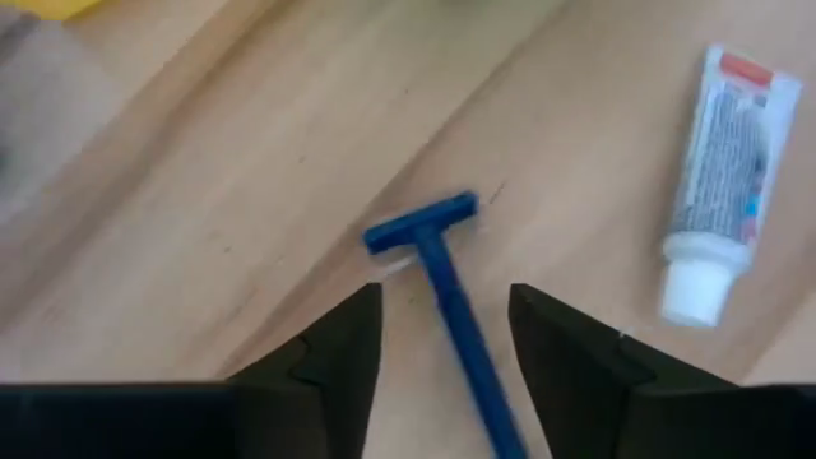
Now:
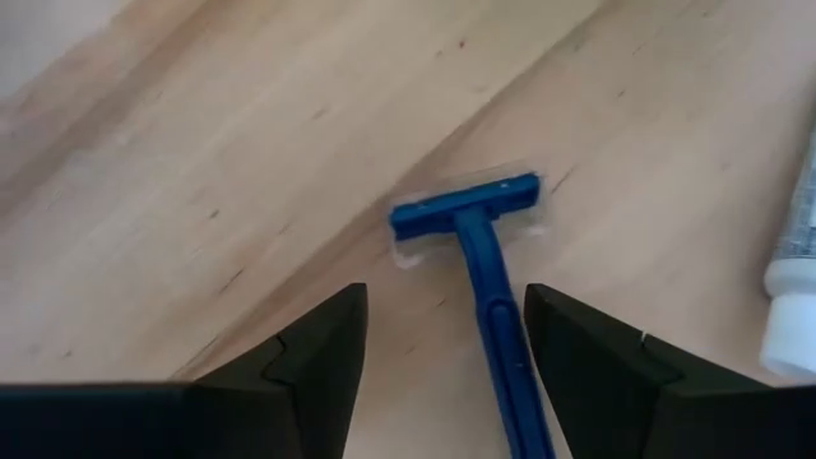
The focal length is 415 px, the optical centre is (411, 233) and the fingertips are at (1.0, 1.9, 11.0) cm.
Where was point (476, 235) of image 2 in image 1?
[431, 244]
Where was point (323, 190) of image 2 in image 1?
[308, 221]
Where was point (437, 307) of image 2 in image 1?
[407, 305]
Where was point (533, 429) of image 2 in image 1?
[498, 409]
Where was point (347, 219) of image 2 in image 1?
[330, 242]
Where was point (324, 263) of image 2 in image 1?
[316, 279]
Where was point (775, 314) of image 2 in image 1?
[670, 277]
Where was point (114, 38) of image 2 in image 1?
[129, 120]
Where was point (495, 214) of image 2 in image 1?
[445, 226]
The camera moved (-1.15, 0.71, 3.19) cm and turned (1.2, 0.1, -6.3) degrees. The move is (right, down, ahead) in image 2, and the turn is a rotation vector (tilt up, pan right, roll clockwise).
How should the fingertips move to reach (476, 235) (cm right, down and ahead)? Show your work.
Same point in image 1: (431, 244)
Lens distortion: small
Without the rotation = (431, 244) rotated by (-1.2, -0.1, 6.3) degrees = (428, 255)
Disparity in x = 428 - 476 = -48 px
Pixels from centre = 428 - 411 = 17 px
Depth = (focal length * move right - pixels from centre * move ahead) / disparity = (415 * (-1.15) - 17 * 3.19) / (-48) = (-477.25 - 54.23) / (-48) = -531.48 / (-48) = 11.1 cm
Right of the camera = (x - centre x) * depth / focal length = (476 - 411) * 11.1 / 415 = 1.7 cm
Down from the camera = (y - centre y) * depth / focal length = (235 - 233) * 11.1 / 415 = 0.1 cm
Offset = (right, down, depth) - fingertips = (1.7, 0.1, 11.1) - (1.0, 1.9, 11.0) = (0.7, -1.8, 0.1) cm
Between the fingers? maybe
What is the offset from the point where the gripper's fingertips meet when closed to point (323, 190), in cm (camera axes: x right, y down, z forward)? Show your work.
Same point in image 1: (308, 221)
Lens distortion: small
Without the rotation = (308, 221) rotated by (-1.2, -0.1, 6.3) degrees = (309, 218)
Disparity in y = 218 - 190 = 28 px
Pixels from centre = 218 - 233 = -15 px
Depth = (focal length * move down - pixels from centre * move ahead) / disparity = (415 * 0.71 - (-15) * 3.19) / 28 = (294.65 - (-47.85)) / 28 = 342.5 / 28 = 12.2 cm
Right of the camera = (x - centre x) * depth / focal length = (323 - 411) * 12.2 / 415 = -2.6 cm
Down from the camera = (y - centre y) * depth / focal length = (190 - 233) * 12.2 / 415 = -1.3 cm
Offset = (right, down, depth) - fingertips = (-2.6, -1.3, 12.2) - (1.0, 1.9, 11.0) = (-3.6, -3.2, 1.2) cm
Between the fingers? no
